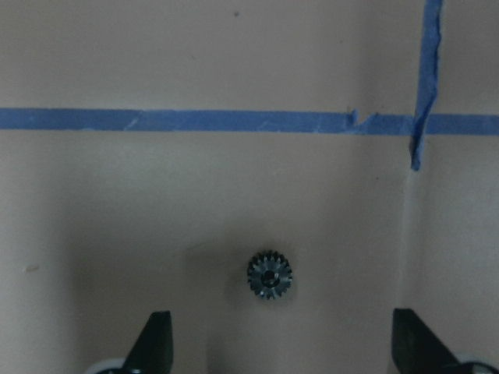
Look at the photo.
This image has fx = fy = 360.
Quick check: width of the small black toothed bearing gear, in cm? Number only.
2.2
Where along the depth axis is the small black toothed bearing gear, counting from the camera, in cm? Number only.
17.8
